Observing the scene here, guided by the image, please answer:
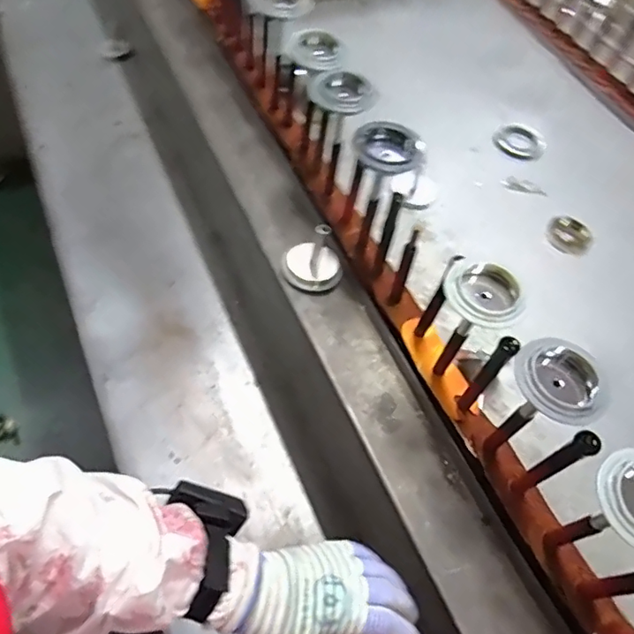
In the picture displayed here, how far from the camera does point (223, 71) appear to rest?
36.28 inches

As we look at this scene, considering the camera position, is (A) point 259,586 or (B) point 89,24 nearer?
(A) point 259,586

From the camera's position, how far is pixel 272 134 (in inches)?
33.69

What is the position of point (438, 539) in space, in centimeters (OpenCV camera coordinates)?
(13.0, 23.7, 55.9)

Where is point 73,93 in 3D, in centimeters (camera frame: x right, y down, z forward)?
(-52.6, -48.4, 113.1)

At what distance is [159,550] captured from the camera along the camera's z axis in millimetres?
369

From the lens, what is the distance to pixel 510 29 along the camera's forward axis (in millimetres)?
1020

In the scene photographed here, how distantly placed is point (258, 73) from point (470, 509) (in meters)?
0.726

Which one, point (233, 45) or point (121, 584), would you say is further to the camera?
point (233, 45)

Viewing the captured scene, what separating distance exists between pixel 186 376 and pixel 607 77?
0.937 metres

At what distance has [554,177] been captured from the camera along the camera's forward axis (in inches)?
34.33

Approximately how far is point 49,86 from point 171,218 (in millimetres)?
475

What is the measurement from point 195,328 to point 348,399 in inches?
12.97

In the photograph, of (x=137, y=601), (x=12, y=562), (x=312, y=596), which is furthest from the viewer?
(x=312, y=596)

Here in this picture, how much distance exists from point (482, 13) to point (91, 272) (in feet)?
2.923

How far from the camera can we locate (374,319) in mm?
693

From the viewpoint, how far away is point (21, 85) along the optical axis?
1.112 m

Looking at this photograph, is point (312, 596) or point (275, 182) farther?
point (275, 182)

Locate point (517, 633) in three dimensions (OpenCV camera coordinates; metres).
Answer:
(0.199, 0.313, 0.517)

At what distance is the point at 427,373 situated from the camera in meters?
0.636

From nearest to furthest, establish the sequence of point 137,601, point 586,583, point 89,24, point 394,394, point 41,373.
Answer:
point 137,601 → point 586,583 → point 394,394 → point 89,24 → point 41,373

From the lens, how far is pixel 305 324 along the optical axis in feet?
2.162

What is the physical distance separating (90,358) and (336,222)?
0.429 metres
